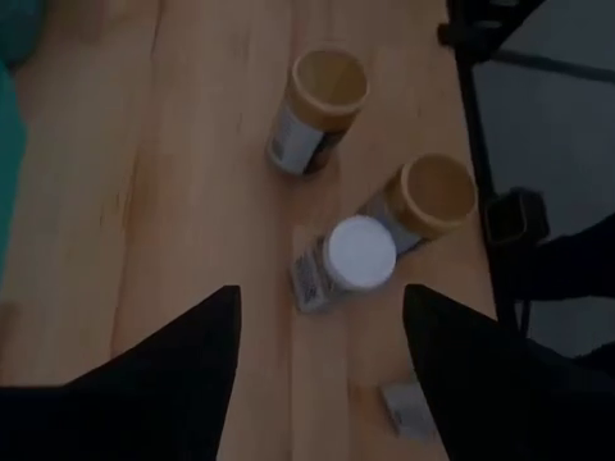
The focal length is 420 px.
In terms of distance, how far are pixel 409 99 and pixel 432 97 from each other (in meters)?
0.03

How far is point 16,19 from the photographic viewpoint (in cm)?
32.2

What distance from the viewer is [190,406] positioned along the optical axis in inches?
2.59

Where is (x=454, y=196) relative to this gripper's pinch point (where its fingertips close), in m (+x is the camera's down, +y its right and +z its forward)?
(-0.044, 0.098, 0.185)

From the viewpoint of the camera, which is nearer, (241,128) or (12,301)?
(12,301)

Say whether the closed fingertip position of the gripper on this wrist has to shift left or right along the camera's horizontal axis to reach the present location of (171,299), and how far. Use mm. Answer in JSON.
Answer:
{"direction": "left", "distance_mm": 113}

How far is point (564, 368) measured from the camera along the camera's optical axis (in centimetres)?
6.6

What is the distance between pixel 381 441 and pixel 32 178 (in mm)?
352

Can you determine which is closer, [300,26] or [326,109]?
[326,109]

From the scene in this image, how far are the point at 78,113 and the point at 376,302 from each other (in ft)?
1.02

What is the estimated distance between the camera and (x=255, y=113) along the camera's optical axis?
1.322ft

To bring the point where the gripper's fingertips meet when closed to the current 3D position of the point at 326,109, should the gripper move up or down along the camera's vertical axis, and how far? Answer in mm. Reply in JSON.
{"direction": "up", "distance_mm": 102}

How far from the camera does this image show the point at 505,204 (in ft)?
1.32

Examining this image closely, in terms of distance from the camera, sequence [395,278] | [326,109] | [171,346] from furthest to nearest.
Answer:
[395,278], [326,109], [171,346]

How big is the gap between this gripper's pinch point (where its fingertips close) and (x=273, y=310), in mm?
239

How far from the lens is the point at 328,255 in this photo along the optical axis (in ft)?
0.84

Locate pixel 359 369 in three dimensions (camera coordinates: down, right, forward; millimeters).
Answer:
(116, 43, 345)

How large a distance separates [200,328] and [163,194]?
297 mm

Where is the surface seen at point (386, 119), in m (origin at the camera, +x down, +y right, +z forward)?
(-0.117, 0.082, 0.443)

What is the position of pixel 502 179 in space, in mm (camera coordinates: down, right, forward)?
(-54, 209, 454)

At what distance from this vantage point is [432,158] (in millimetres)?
292

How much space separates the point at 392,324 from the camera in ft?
1.20

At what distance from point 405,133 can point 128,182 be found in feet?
0.92

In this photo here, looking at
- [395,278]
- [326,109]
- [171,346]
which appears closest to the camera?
[171,346]

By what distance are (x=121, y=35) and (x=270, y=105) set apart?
0.16 meters

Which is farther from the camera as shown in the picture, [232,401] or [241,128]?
[241,128]

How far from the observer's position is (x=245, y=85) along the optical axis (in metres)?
0.41
